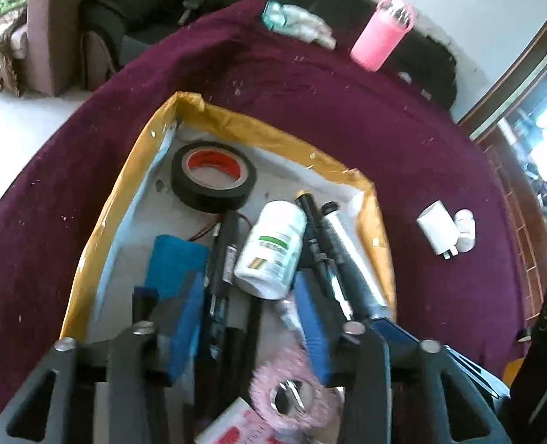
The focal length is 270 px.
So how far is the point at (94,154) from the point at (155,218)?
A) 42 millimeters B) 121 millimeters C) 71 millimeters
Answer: C)
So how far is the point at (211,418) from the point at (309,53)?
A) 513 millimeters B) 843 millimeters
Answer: A)
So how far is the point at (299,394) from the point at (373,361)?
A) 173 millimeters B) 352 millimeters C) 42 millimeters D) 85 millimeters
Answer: D)
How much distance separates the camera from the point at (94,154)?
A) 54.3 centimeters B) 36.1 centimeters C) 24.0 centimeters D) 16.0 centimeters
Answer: D)
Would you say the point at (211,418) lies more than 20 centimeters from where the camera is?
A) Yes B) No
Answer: B)
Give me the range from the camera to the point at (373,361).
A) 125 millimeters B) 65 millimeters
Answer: B)
